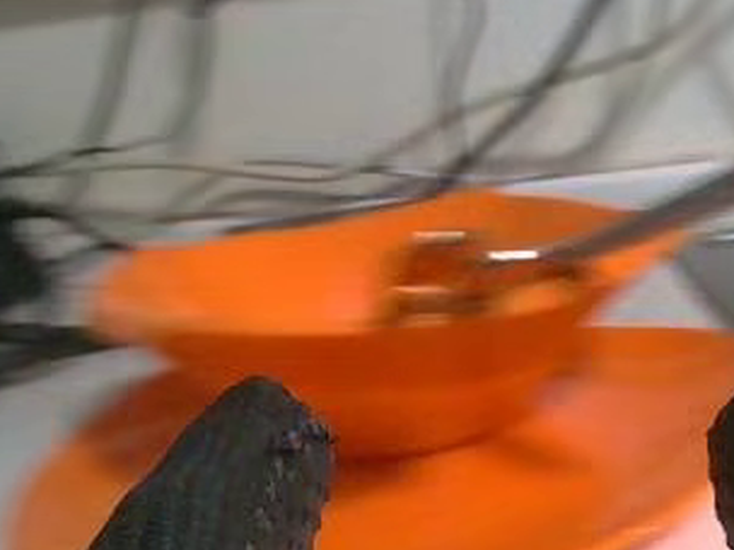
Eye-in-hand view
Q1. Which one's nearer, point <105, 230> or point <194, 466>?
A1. Point <194, 466>, it seems.

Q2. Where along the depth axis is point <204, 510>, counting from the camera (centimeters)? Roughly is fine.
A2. It's about 7 centimeters away.

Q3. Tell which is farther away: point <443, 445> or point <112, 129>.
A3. It would be point <112, 129>.

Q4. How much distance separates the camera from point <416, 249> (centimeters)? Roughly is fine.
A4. Close to 29 centimeters.

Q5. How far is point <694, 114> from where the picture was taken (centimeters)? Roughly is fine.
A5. The camera is 64 centimeters from point <694, 114>.

